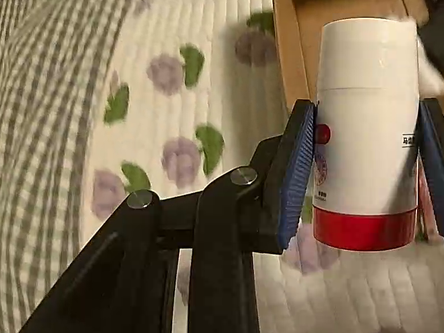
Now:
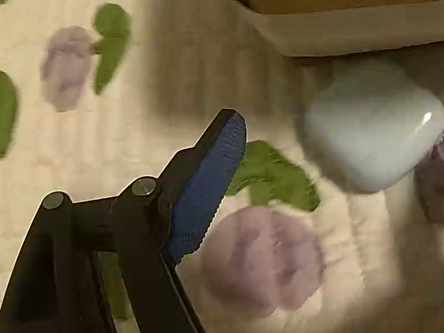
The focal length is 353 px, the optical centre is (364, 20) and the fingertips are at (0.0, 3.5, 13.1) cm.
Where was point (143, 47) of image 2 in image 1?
[233, 150]
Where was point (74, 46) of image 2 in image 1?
[184, 149]
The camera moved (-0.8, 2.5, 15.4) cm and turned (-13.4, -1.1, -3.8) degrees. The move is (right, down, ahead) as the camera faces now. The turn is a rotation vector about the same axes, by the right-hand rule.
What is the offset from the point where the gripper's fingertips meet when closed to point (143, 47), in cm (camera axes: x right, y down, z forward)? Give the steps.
Same point in image 1: (233, 150)
Lens distortion: too large to triangulate
Depth by eye ~ 14.7 cm
Right of the camera ~ -10.7 cm
Down from the camera ~ 1.3 cm
From the fingertips = (right, down, depth) - fingertips = (-10.7, 1.3, 14.7) - (0.0, 3.5, 13.1) = (-10.7, -2.2, 1.6) cm
Between the fingers? no
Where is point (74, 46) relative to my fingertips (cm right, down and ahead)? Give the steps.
Same point in image 1: (184, 149)
Lens distortion: too large to triangulate
Depth by eye ~ 14.0 cm
Right of the camera ~ -15.3 cm
Down from the camera ~ 1.4 cm
From the fingertips = (right, down, depth) - fingertips = (-15.3, 1.4, 14.0) - (0.0, 3.5, 13.1) = (-15.3, -2.1, 0.9) cm
Between the fingers? no
